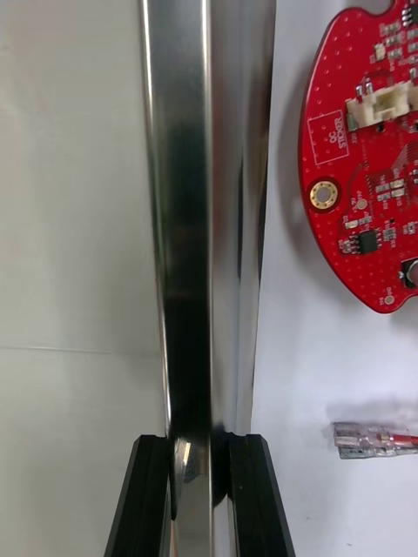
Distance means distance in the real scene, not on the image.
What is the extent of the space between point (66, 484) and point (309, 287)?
22.7cm

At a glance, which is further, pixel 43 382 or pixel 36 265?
pixel 43 382

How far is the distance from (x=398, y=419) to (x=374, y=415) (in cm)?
1.5

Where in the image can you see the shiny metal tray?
(186, 218)

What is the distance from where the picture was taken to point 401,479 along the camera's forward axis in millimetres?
218

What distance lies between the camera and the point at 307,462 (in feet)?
0.726

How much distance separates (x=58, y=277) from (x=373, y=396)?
19.6 centimetres

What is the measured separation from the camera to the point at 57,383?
221 mm

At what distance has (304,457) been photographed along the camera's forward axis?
22.0cm

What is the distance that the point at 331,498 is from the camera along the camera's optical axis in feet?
0.752

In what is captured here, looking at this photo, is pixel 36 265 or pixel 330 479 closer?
pixel 36 265

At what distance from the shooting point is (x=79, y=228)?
18.5 cm

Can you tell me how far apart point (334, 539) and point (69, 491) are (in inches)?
7.72

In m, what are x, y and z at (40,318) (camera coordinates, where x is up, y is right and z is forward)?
(-0.024, -0.097, 0.206)

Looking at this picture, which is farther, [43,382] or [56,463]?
[56,463]

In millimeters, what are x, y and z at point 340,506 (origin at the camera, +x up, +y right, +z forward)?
(-156, 95, 231)

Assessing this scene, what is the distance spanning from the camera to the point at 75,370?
0.708 feet

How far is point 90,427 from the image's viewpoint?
23.0cm
